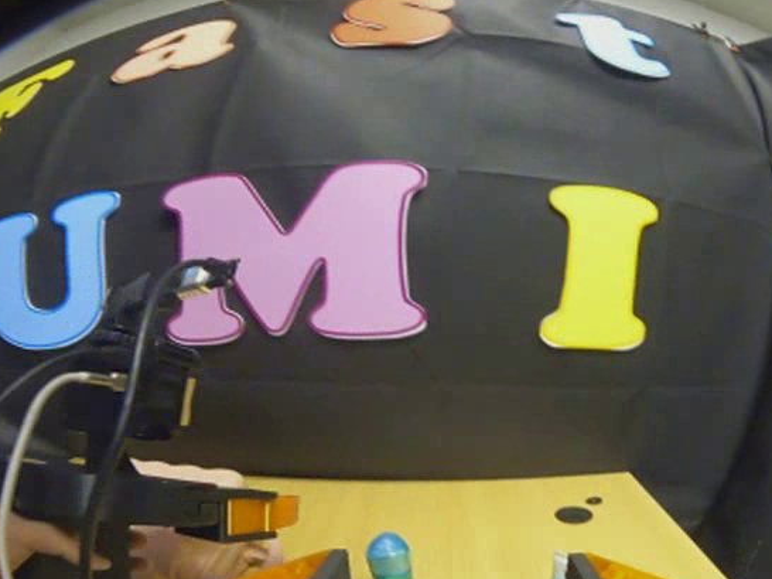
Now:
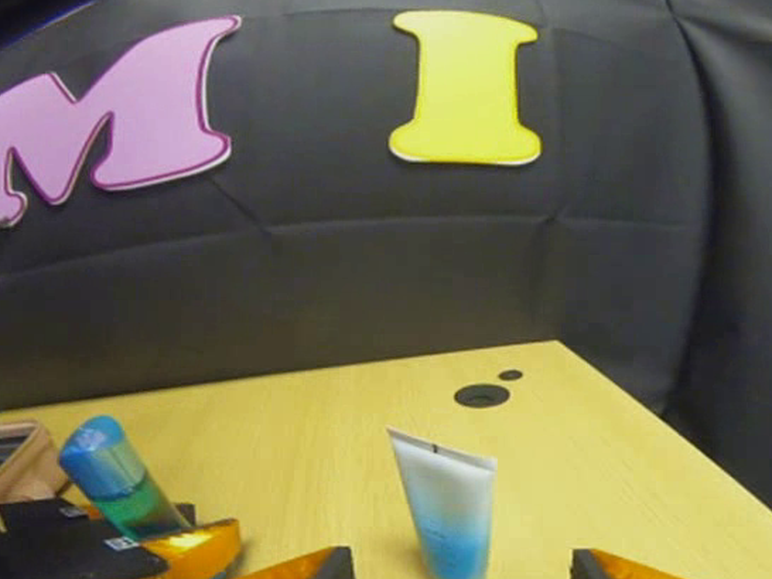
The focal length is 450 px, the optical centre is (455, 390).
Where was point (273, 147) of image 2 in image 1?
[455, 322]
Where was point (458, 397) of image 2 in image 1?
[557, 515]
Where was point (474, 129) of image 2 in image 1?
[601, 319]
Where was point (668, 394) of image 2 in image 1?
[704, 515]
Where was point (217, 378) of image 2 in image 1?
[377, 477]
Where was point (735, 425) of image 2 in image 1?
[757, 542]
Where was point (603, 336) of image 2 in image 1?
[663, 472]
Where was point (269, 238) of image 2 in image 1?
[443, 388]
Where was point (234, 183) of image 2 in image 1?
[422, 345]
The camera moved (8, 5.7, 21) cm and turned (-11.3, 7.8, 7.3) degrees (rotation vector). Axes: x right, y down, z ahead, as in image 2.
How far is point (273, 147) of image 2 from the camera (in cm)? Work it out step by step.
Same point in image 1: (455, 322)
Lens distortion: too large to triangulate
Estimated depth ≈ 36.3 cm
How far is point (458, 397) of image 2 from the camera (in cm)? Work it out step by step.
Same point in image 1: (557, 515)
Lens distortion: too large to triangulate
Estimated depth ≈ 45.9 cm
